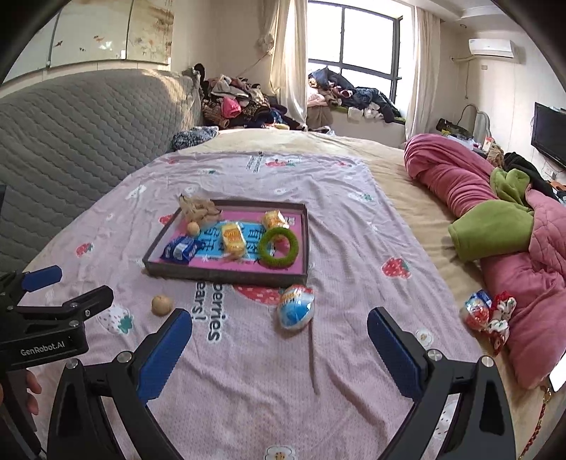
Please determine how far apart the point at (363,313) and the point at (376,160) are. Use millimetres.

Close to 944 millimetres.

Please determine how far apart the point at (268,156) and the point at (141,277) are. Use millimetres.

Close to 713 millimetres.

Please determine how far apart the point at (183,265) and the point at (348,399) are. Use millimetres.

Close to 316 millimetres.

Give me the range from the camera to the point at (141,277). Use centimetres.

About 34.5 centimetres.

